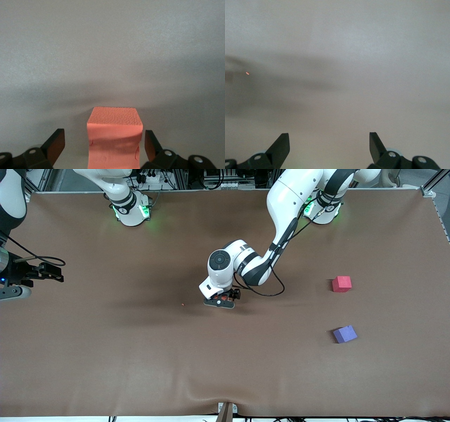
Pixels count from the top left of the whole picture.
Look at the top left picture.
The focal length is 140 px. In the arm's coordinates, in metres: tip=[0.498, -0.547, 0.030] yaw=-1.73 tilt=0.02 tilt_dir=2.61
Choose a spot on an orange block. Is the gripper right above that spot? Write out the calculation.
Orange block: pixel (114, 141)
Where the gripper would land: (105, 137)
Offset right in the picture ≈ 0.011 m
Offset up in the picture ≈ 0.008 m (measured parallel to the ground, though from here the point appears below the landing spot)
Picture right, in the arm's axes = (cos(yaw), sin(yaw)) = (cos(-1.73), sin(-1.73)) = (-0.159, -0.987)
Picture up, in the arm's axes = (-sin(yaw), cos(yaw)) = (0.987, -0.159)
Move = offset right * picture right + offset up * picture up = 0.011 * (-0.159, -0.987) + 0.008 * (0.987, -0.159) = (0.006, -0.012) m
Target = tip + move = (0.498, -0.547) + (0.006, -0.012) = (0.504, -0.559) m
Distance to move = sqrt(0.006^2 + (-0.012)^2) = 0.013 m
Lined up (within 0.02 m)? 0.013 < 0.02, so yes
